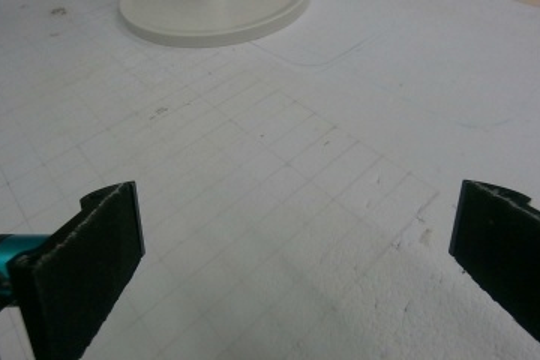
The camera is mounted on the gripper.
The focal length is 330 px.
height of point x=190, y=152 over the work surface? 0.000 m
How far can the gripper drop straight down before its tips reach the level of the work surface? 0.067 m
